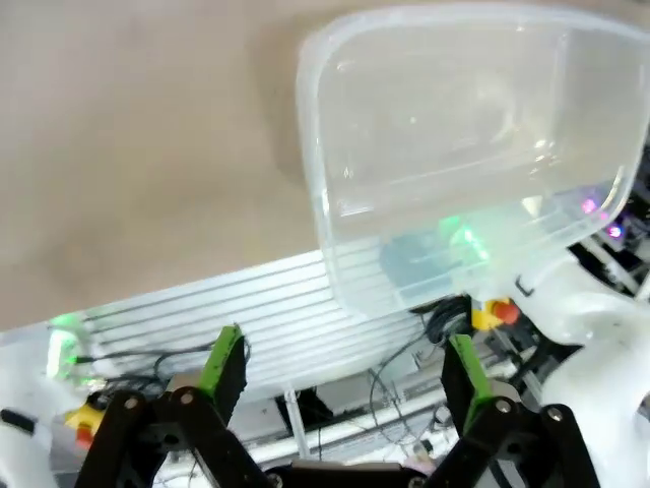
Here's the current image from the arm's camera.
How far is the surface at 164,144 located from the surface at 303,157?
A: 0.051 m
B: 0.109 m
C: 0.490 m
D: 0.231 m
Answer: B
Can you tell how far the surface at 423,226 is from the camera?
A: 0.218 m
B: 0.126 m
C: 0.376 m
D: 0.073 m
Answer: C
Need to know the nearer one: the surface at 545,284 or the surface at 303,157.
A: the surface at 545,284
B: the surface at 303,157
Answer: B
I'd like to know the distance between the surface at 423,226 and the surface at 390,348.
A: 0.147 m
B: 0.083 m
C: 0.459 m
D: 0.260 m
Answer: C
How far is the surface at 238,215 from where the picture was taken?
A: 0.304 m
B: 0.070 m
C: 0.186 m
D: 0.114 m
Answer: A
